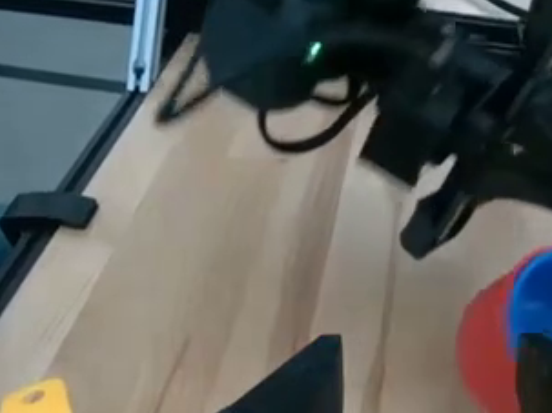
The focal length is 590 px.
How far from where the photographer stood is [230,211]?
431 mm

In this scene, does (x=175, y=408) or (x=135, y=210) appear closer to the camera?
(x=175, y=408)

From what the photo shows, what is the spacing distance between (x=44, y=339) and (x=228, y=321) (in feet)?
0.344

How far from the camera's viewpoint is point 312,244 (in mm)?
405

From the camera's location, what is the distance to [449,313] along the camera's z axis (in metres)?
0.356

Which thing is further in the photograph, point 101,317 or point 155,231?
point 155,231

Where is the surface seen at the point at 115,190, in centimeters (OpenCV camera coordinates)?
(-11.4, -1.1, 45.4)

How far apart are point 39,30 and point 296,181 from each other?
7.052ft

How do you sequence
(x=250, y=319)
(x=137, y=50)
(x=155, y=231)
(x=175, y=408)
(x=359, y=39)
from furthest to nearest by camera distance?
(x=137, y=50) > (x=155, y=231) > (x=250, y=319) > (x=175, y=408) > (x=359, y=39)

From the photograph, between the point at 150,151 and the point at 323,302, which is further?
the point at 150,151

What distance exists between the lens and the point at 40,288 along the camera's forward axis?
15.32 inches

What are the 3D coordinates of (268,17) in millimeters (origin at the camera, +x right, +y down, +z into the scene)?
(-2, -83, 271)

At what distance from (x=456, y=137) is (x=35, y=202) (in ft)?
0.960

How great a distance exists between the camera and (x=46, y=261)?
40.6 centimetres

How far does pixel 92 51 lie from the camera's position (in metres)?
2.219

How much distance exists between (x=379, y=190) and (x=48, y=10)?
0.414 metres

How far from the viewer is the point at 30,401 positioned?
0.967 ft

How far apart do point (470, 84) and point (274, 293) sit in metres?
0.176

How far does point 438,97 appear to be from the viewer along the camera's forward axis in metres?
0.269

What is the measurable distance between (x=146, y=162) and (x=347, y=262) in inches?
7.13

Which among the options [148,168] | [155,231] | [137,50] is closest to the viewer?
[155,231]

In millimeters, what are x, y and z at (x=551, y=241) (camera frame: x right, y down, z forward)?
(197, 24, 397)

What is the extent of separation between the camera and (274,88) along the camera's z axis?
0.280 m
